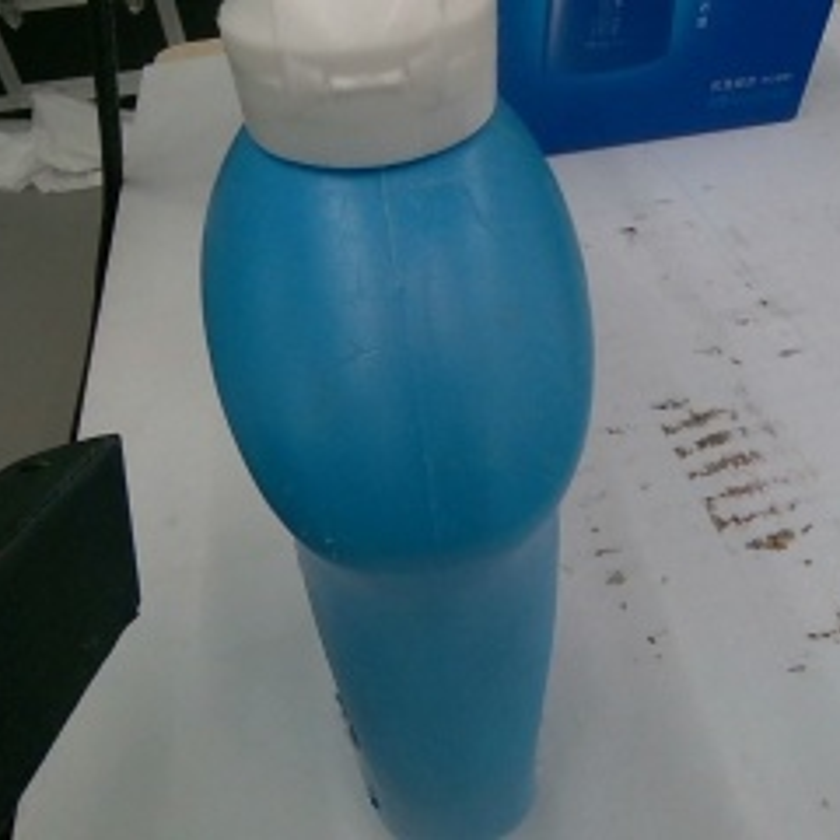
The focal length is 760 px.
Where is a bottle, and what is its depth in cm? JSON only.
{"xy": [393, 292], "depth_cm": 8.5}
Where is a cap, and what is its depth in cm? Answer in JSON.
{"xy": [365, 75], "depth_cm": 8.1}
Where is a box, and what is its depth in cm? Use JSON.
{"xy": [628, 71], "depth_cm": 39.4}
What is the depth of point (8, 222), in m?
1.626
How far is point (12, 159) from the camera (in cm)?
169.8
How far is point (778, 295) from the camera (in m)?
0.332
